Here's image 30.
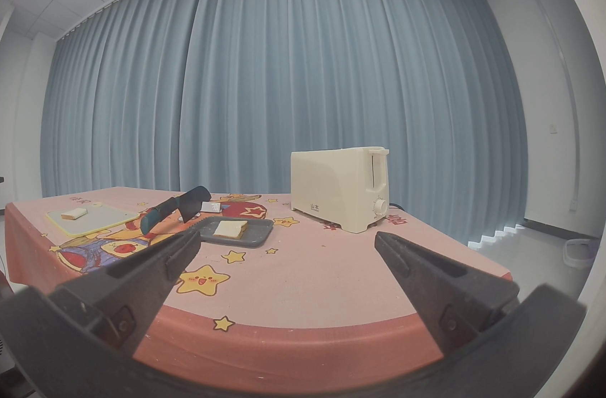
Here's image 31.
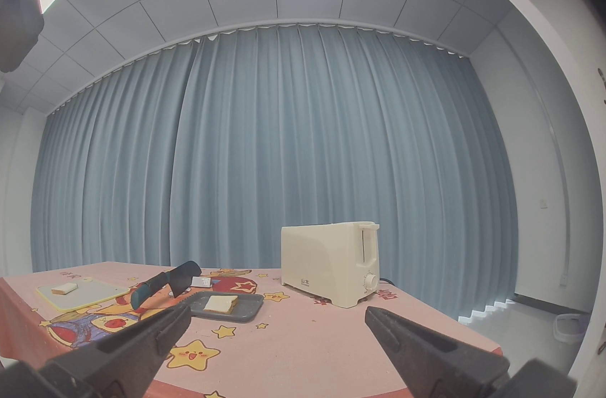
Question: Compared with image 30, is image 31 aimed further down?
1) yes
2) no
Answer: 2

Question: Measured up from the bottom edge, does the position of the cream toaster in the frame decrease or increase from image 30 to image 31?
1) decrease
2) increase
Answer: 1

